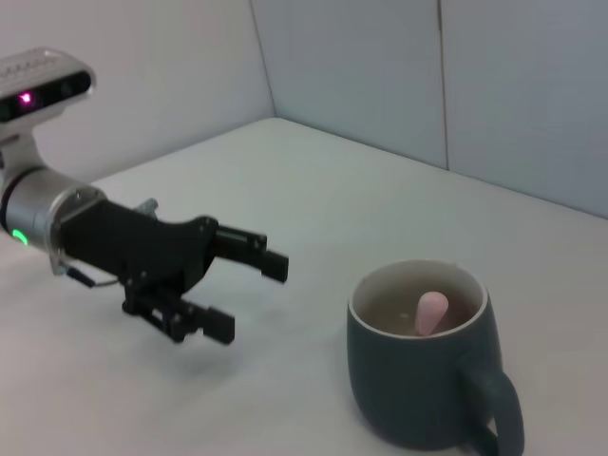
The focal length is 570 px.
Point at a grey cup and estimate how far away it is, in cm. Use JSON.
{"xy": [429, 393], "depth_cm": 31.2}
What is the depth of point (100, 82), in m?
0.80
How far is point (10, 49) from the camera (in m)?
0.72
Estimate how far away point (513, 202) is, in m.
0.58
